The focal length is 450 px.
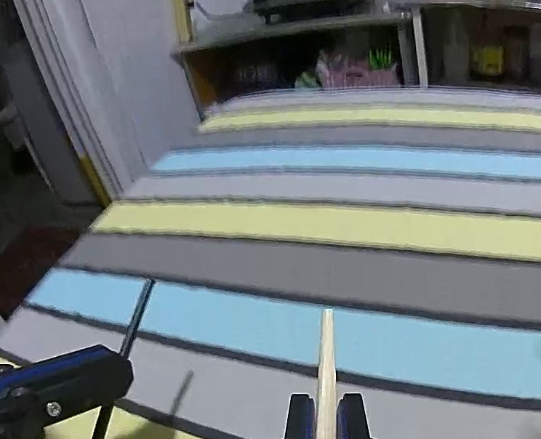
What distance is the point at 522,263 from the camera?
10.01 inches

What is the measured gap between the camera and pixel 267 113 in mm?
573

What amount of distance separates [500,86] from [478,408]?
1.420 metres

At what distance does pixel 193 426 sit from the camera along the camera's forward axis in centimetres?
22.4

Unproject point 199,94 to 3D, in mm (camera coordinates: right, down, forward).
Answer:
(-248, -434, 1497)

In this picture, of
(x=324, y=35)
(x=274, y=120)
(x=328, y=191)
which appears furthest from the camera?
(x=324, y=35)

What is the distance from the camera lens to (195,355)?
0.874 feet

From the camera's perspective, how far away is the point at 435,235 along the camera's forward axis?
0.976ft

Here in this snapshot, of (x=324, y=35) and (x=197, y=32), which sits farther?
(x=197, y=32)

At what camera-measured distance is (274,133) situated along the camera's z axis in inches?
20.09

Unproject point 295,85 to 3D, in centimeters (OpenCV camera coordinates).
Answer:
(7.0, -42.2, 136.0)

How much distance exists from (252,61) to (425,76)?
0.606 metres

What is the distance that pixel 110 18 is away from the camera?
45.51 inches

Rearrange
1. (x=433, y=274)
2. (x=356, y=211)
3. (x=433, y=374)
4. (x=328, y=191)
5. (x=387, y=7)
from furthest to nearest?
(x=387, y=7)
(x=328, y=191)
(x=356, y=211)
(x=433, y=274)
(x=433, y=374)

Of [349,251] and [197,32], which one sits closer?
[349,251]

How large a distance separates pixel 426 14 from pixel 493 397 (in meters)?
1.215

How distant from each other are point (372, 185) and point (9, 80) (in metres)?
2.002

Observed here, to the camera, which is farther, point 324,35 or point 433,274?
point 324,35

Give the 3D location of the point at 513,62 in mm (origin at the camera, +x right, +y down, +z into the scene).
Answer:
(775, -556, 1269)

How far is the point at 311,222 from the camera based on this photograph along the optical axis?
1.138 ft

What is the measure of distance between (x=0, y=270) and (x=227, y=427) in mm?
2220

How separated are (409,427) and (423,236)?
0.482ft

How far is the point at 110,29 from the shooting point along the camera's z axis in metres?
1.166
